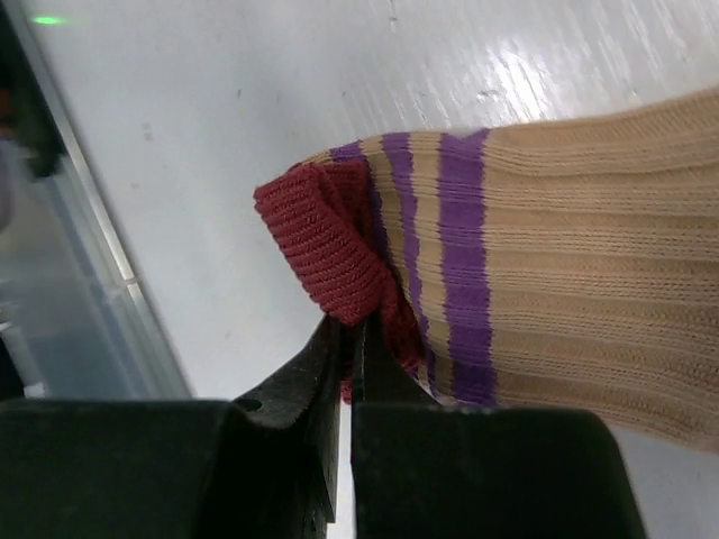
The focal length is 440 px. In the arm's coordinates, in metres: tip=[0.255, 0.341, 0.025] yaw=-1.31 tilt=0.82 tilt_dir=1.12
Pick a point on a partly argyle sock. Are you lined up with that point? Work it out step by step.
Partly argyle sock: at (551, 247)
Going straight down, the gripper lands at: (378, 307)
Offset right in the image ≈ 0.061 m
Offset up in the image ≈ 0.040 m
Image right, in the arm's axes = (cos(yaw), sin(yaw)) = (cos(-1.31), sin(-1.31)) = (0.258, -0.966)
Image up, in the arm's axes = (-sin(yaw), cos(yaw)) = (0.966, 0.258)
Move = offset right × image right + offset up × image up = 0.061 × (0.258, -0.966) + 0.040 × (0.966, 0.258) = (0.054, -0.049) m
Target = tip + move = (0.255, 0.341) + (0.054, -0.049) = (0.309, 0.292) m
Length of the move = √(0.054² + (-0.049)²) = 0.073 m
Lined up (within 0.02 m)? 0.073 ≥ 0.02, so no
